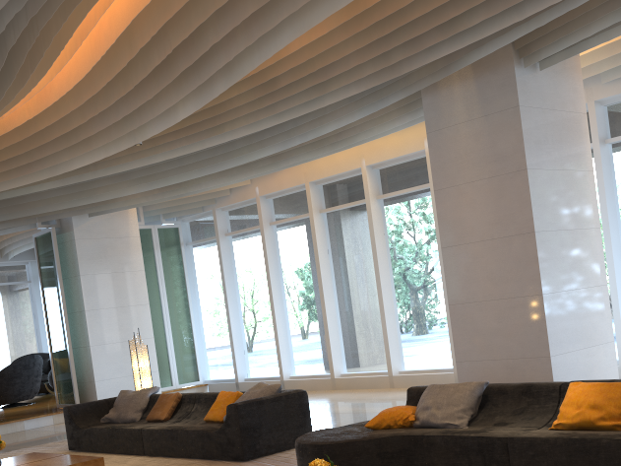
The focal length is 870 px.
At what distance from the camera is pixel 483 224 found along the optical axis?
8.98 metres

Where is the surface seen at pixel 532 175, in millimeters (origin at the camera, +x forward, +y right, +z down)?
(8593, 2207, -576)

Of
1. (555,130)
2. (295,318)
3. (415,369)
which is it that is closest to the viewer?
(555,130)

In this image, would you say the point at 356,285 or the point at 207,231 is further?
the point at 207,231

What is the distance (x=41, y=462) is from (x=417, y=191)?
6.78m

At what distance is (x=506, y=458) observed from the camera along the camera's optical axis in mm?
5990

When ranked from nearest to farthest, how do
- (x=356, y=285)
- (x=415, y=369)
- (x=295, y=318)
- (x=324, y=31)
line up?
(x=324, y=31), (x=415, y=369), (x=356, y=285), (x=295, y=318)

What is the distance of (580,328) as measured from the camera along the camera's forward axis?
346 inches

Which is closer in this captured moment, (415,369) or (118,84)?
(118,84)

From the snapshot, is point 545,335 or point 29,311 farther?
point 29,311

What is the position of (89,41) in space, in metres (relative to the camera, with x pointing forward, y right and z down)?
(8.75, -2.05, -1.77)

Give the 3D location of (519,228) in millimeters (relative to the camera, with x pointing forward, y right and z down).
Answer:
(8634, 2086, -59)

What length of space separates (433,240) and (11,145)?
5.84 meters

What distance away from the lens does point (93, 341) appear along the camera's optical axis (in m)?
15.8

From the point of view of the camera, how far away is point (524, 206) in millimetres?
8582

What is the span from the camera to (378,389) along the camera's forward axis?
13629 mm

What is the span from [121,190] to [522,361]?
7.66 meters

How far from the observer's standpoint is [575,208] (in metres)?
9.02

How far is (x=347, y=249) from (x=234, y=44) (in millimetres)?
7211

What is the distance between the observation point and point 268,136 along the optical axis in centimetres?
1159

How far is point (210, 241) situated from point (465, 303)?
903 centimetres

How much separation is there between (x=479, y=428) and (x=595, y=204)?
3.71m

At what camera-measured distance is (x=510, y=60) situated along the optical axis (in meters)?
8.66
